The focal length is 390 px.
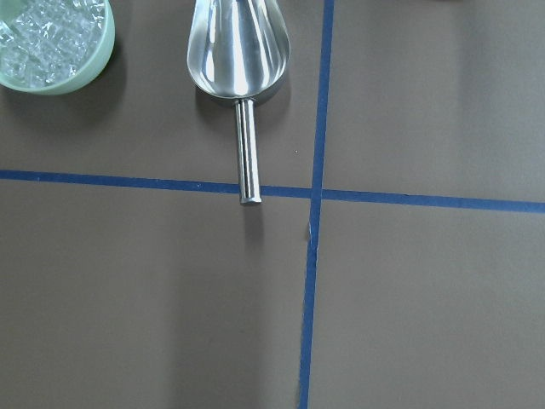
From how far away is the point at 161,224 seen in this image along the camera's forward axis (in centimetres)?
39.6

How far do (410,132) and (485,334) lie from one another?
0.666 feet

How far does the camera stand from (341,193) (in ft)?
1.267

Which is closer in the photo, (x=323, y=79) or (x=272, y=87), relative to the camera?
(x=272, y=87)

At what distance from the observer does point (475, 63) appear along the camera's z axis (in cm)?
38.8

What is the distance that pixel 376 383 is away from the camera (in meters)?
0.369

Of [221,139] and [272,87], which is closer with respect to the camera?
[272,87]

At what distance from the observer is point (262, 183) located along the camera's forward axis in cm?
39.2

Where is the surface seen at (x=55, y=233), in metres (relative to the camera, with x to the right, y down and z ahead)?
(-0.223, 0.030, 0.402)

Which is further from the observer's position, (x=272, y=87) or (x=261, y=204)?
(x=261, y=204)

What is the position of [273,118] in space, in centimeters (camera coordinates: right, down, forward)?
(0.0, -8.6, 39.7)

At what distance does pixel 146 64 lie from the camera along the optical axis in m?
0.411

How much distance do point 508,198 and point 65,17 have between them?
1.519 ft

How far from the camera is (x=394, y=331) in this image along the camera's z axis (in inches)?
14.64

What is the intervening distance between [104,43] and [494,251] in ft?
1.353

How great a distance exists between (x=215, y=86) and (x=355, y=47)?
0.148 meters

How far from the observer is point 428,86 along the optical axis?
38.9 centimetres

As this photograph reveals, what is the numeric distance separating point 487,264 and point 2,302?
0.482 m

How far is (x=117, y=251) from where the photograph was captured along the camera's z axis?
1.300 feet

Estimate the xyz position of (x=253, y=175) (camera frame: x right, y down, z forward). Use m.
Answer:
(-0.017, -0.023, 0.339)

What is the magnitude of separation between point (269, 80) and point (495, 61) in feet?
0.735
